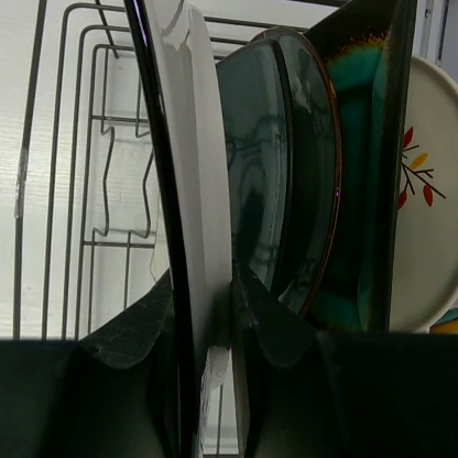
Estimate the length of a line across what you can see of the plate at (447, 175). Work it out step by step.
Physical size ≈ 13.5 cm
Opposite edges: (436, 319), (453, 82)
Apparent size = √((453 − 436)² + (319 − 82)²) = 238 px
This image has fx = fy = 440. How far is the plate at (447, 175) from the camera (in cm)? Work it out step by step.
Distance from the camera = focal length × physical size ÷ apparent size = 440 × 13.5 ÷ 238 = 25.0 cm
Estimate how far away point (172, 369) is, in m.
0.08
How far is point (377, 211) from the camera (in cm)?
21.6
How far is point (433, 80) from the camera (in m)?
0.26
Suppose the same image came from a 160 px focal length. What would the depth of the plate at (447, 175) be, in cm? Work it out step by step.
Distance from the camera = focal length × physical size ÷ apparent size = 160 × 13.5 ÷ 238 = 9.1 cm
